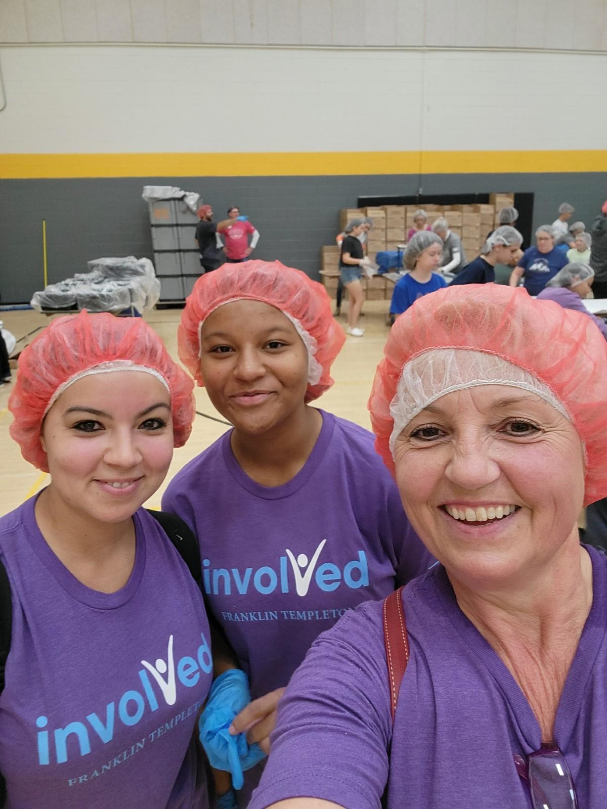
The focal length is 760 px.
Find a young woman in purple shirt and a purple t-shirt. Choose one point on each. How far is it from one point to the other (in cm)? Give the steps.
Young woman in purple shirt: at (280, 480), depth ≈ 123.6 cm
Purple t-shirt: at (294, 544), depth ≈ 119.4 cm
Difference in the image plane ≈ 10.0 cm
Depth difference = 123.6 − 119.4 = 4.2 cm
Distance = √(difference in the image plane² + depth difference²) = √(10.0² + 4.2²) = 10.8 cm
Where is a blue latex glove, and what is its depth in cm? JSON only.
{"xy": [221, 722], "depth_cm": 116.6}
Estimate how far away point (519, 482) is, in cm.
86.0
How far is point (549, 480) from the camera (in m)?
0.862
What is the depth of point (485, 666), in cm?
88.9
